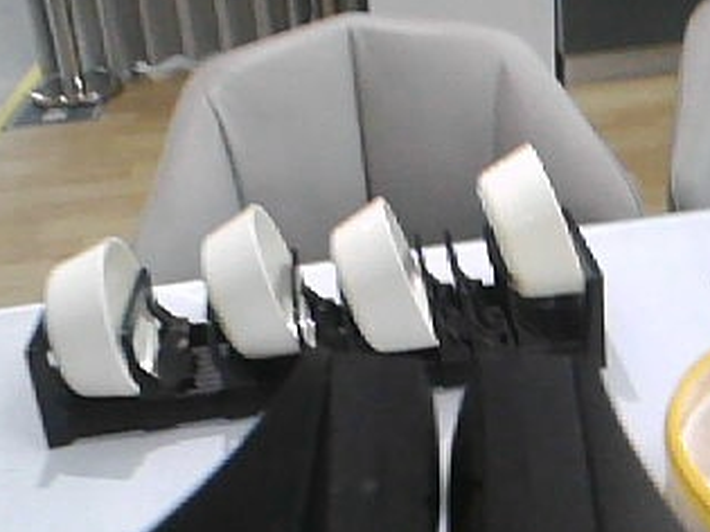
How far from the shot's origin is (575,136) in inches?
41.80

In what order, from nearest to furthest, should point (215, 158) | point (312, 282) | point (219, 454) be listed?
1. point (219, 454)
2. point (312, 282)
3. point (215, 158)

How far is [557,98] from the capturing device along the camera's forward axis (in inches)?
42.68

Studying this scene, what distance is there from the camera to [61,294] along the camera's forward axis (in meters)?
0.79

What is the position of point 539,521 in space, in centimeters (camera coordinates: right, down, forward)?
(1.4, 2.0, 8.6)

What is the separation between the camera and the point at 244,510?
0.09m

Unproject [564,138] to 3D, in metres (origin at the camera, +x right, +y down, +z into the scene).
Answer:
(0.205, -0.124, 1.064)

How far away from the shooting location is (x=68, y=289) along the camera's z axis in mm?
785

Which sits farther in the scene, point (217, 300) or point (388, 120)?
point (388, 120)

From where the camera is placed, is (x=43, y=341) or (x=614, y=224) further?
(x=614, y=224)

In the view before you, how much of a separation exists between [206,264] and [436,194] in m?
0.40

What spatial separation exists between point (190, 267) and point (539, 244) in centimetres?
38.5

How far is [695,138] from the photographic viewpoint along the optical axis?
1093 mm

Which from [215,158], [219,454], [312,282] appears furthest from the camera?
[215,158]

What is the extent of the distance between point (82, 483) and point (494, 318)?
0.31 meters

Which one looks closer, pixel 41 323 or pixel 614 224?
pixel 41 323

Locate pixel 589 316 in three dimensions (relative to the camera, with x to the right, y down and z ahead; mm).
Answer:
(169, 37, 791)

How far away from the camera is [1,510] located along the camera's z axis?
75.6cm

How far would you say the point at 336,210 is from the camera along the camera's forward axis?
1.13m

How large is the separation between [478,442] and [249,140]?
40.08 inches

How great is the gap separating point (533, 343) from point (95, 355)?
30.6cm

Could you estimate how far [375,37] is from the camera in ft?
3.71

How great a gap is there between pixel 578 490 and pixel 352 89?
3.499 feet
